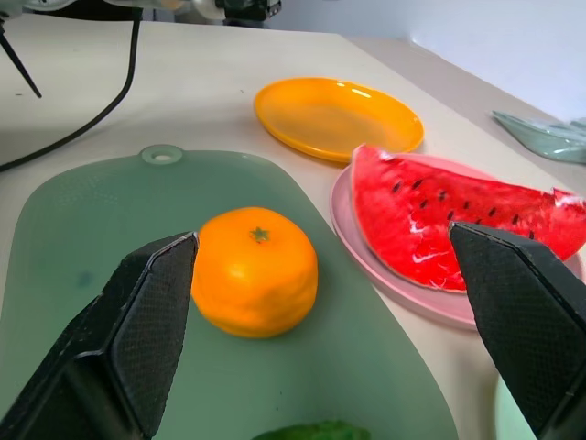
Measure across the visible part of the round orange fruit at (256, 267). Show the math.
Actual size ≈ 7.1 cm
Endpoints: (247, 337), (265, 208)
Size in pixels = sqrt((265 - 247)^2 + (337 - 208)^2) = 130 px
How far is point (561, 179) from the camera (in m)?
0.429
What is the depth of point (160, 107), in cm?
39.6
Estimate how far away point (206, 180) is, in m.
0.306
